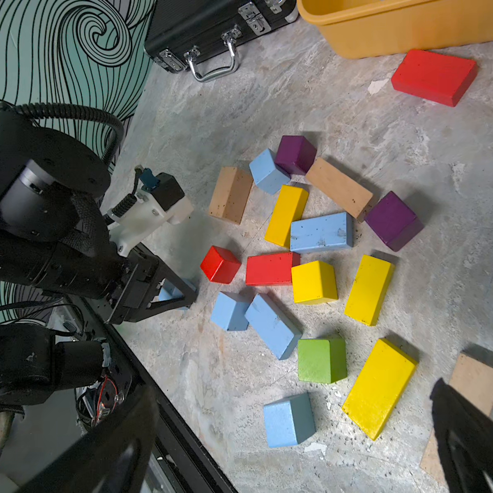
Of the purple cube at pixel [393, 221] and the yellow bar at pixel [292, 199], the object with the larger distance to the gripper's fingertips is the yellow bar.
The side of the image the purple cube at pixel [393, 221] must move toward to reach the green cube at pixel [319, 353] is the left.
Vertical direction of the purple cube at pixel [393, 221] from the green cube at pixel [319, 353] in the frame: up
